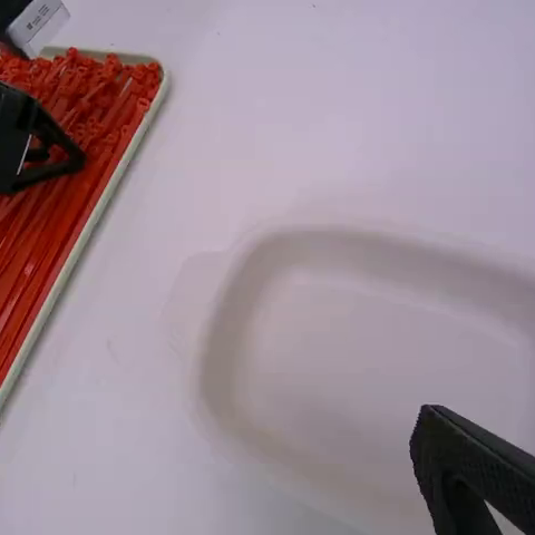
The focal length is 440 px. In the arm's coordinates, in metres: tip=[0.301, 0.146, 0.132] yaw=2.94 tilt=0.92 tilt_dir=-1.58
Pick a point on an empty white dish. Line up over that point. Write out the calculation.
Empty white dish: pixel (231, 322)
Where the gripper would land: (282, 459)
Offset right in the picture ≈ -0.021 m
Offset up in the picture ≈ 0.074 m
Picture right, in the arm's axes = (cos(yaw), sin(yaw)) = (cos(2.94), sin(2.94)) = (-0.980, 0.200)
Picture up, in the arm's axes = (-sin(yaw), cos(yaw)) = (-0.200, -0.980)
Move = offset right · picture right + offset up · picture up = -0.021 · (-0.980, 0.200) + 0.074 · (-0.200, -0.980) = (0.006, -0.077) m
Target = tip + move = (0.301, 0.146) + (0.006, -0.077) = (0.307, 0.069) m
Length of the move = √(0.006² + (-0.077)²) = 0.077 m
Already lined up (within 0.02 m)? 0.077 ≥ 0.02, so no
